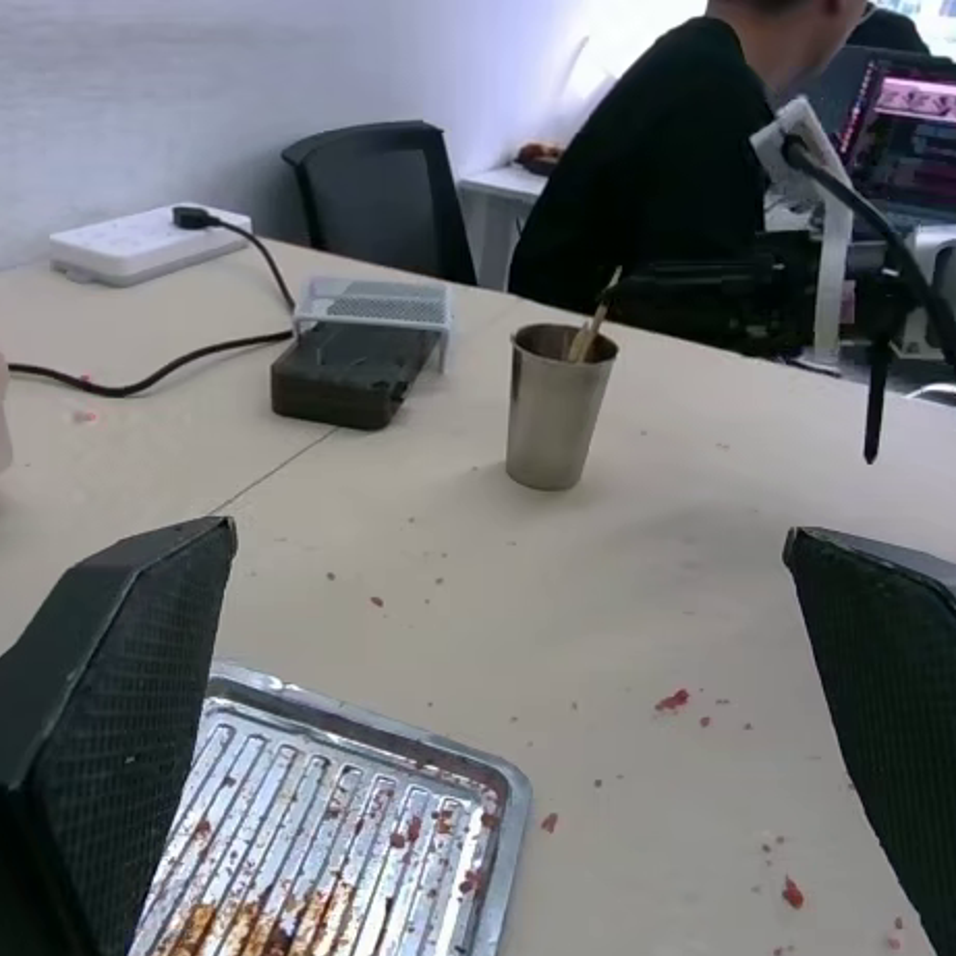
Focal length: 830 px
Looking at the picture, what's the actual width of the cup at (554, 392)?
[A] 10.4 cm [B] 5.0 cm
[B]
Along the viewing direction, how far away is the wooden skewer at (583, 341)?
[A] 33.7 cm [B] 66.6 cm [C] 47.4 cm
[C]
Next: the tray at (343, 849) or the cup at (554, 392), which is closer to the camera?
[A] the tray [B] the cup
[A]
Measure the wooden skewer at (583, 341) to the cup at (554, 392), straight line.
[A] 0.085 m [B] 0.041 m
[B]
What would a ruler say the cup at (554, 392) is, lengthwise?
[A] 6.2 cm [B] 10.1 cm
[B]
